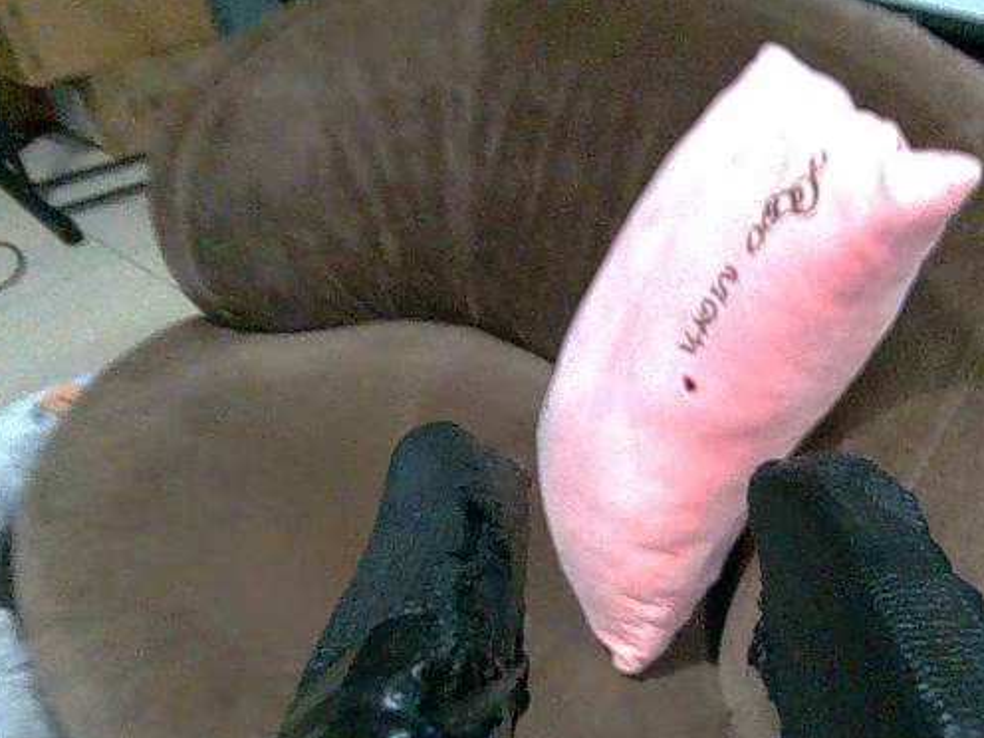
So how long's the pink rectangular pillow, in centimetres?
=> About 35.2 cm.
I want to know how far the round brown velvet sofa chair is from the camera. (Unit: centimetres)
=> 71.6 cm from the camera.
